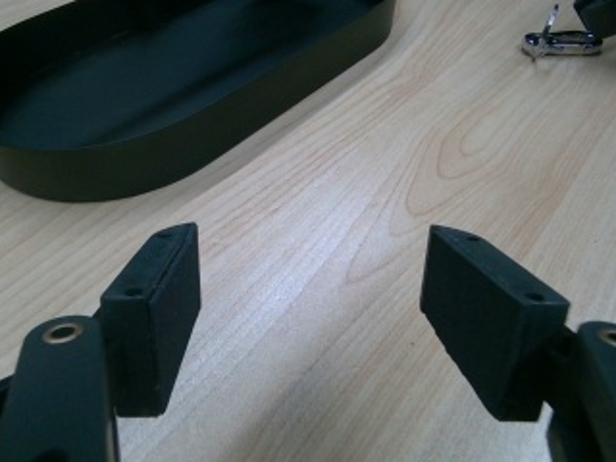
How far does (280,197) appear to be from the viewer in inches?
7.48

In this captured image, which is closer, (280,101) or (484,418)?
(484,418)

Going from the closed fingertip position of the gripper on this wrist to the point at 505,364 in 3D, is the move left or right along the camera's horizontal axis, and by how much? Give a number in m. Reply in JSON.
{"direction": "right", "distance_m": 0.034}

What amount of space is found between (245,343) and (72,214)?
0.103 m

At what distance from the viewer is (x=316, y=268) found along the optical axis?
0.542 ft

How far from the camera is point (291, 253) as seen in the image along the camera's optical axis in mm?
170

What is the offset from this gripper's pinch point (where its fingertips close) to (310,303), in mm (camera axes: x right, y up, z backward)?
(1, -19, -42)

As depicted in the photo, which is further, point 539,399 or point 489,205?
point 489,205

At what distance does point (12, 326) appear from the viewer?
0.144 m

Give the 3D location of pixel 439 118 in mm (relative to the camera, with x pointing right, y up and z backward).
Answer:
(70, 60, -230)

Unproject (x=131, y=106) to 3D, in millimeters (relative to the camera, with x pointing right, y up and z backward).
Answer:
(-100, 71, -229)

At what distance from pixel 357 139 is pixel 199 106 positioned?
90mm

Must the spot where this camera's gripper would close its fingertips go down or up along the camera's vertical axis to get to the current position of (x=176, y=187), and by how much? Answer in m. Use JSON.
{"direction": "up", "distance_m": 0.028}

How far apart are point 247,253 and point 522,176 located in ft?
0.435

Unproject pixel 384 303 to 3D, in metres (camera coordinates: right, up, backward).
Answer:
(0.027, -0.026, -0.156)

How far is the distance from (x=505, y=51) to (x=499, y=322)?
0.258 meters

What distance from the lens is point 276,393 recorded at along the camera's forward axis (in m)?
0.134

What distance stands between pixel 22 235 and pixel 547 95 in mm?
279

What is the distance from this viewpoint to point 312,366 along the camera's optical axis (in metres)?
0.140

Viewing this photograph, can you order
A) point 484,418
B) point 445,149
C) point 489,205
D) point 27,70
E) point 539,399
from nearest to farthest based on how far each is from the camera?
point 539,399 < point 484,418 < point 489,205 < point 445,149 < point 27,70

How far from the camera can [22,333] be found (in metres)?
0.143

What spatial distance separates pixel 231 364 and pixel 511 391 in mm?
90

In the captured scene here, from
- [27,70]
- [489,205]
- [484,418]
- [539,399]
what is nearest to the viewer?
[539,399]

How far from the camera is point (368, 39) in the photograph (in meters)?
0.264

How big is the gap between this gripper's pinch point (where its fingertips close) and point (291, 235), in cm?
6.3

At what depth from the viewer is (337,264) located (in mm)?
167
